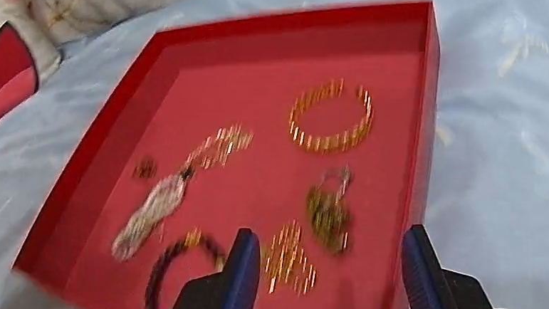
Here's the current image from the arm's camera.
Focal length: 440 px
right or left: where does the red tray at (203, 80) have to go to get to the matching earring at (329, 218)? Answer: right
Tell me whether the red tray at (203, 80) has to head closer to the camera or farther from the camera to reach the matching earring. Answer: closer
Is the matching earring too broad to fit between fingers with a 0.5 in opening? Answer yes or no. Answer: Yes
To place the red tray at (203, 80) at the matching earring, would a person move it down or up in the picture? Answer: down
